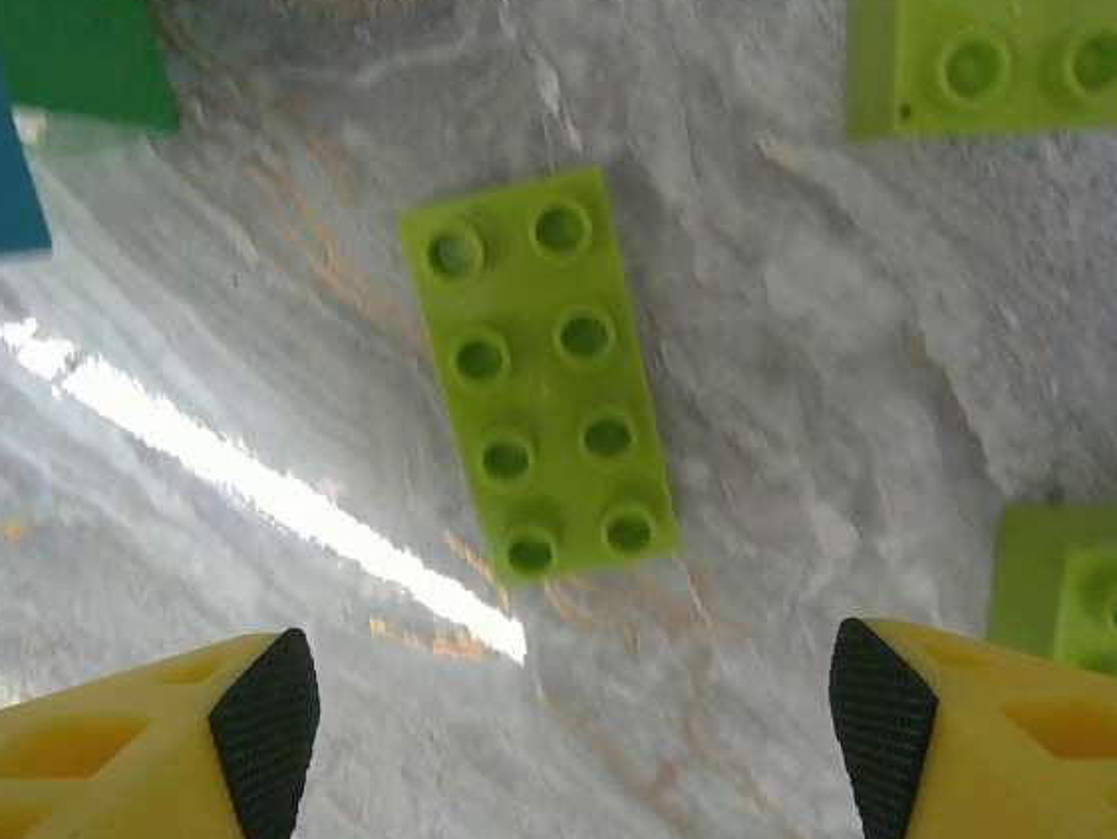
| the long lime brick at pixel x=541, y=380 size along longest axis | 61 millimetres. |
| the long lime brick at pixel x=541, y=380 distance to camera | 119 millimetres. |
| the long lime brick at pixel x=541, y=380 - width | 31 millimetres. |
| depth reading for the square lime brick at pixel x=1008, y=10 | 100 millimetres. |
